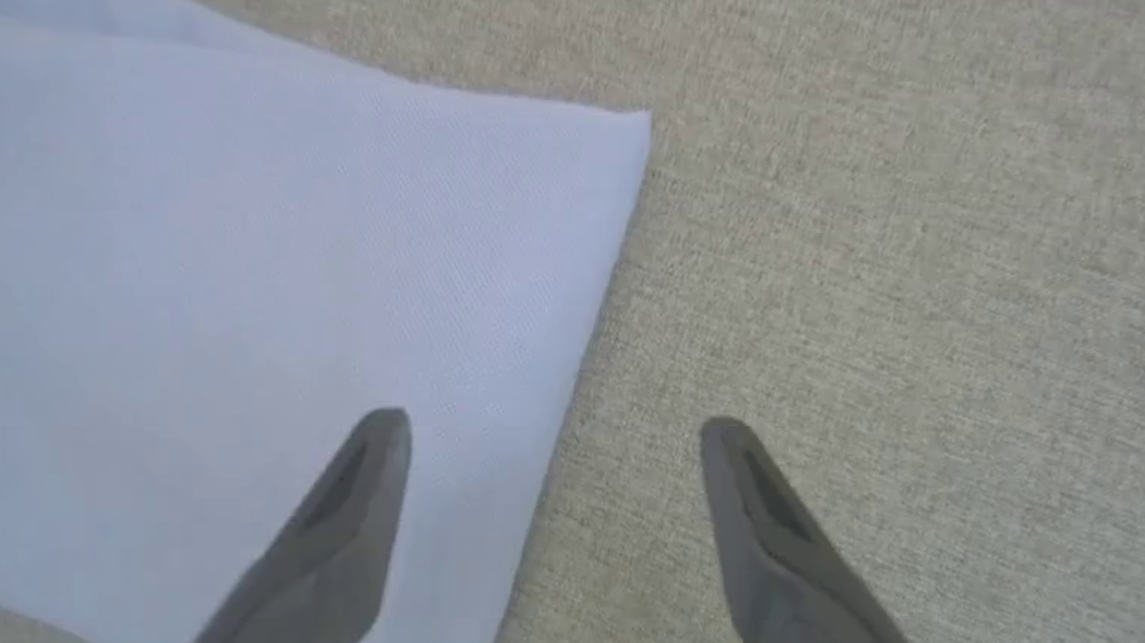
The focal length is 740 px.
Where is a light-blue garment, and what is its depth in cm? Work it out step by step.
Pixel: (99, 237)
Opposite edges: (5, 604), (187, 1)
Size in the image = √((187 - 5)² + (604 - 1)²) = 630 px
Real size ≈ 15.6 cm
Distance from the camera = focal length × real size / size in the image = 740 × 15.6 / 630 = 18.3 cm
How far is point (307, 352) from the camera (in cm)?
16.2
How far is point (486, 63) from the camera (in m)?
0.19
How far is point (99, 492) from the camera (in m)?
0.17
